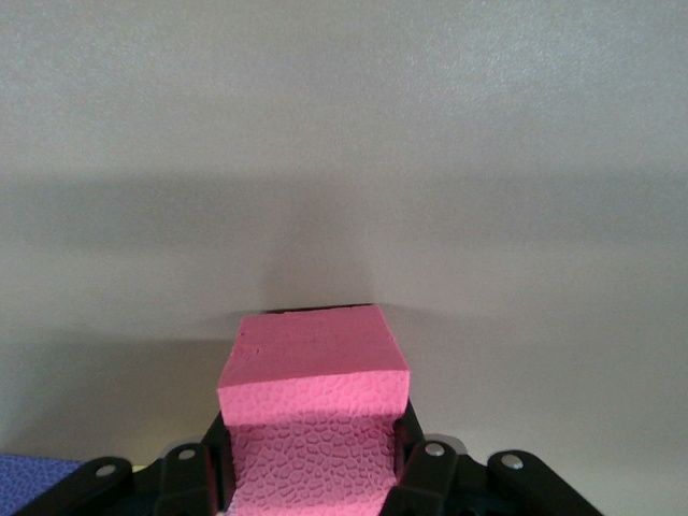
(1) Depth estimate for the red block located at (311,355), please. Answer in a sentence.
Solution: In camera coordinates, the red block located at (311,355) has a depth of 13.8 cm.
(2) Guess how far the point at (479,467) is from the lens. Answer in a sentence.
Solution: From the lens, the point at (479,467) is about 11.2 cm away.
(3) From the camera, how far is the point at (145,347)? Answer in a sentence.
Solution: The distance from the camera to the point at (145,347) is 19.2 cm.
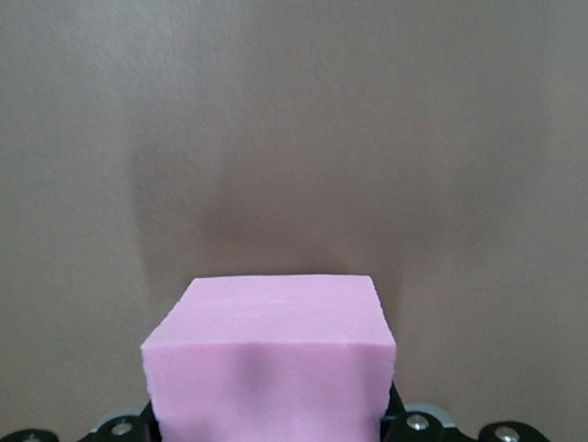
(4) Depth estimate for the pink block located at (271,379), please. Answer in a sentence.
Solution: In camera coordinates, the pink block located at (271,379) has a depth of 12.0 cm.
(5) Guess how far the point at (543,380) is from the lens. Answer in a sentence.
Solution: From the lens, the point at (543,380) is about 18.7 cm away.
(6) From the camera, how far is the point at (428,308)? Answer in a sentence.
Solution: The distance from the camera to the point at (428,308) is 18.0 cm.
